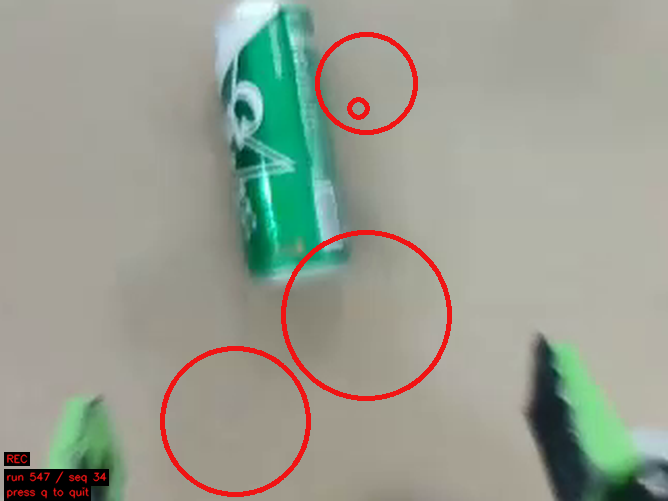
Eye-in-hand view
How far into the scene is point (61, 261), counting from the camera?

389 millimetres.

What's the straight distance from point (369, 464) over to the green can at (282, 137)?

~182 millimetres

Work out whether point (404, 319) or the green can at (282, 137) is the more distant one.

The farther one is point (404, 319).

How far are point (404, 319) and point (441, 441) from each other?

approx 71 millimetres

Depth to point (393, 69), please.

Roughly 397 millimetres.

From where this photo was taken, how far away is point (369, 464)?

It's about 396 millimetres away.

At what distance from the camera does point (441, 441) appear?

Its depth is about 398 millimetres.

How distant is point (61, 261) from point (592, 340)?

They're about 296 millimetres apart.

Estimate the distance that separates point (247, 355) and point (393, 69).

172 millimetres

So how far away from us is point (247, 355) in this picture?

Close to 393 millimetres.

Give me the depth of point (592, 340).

I'd say 401 millimetres.

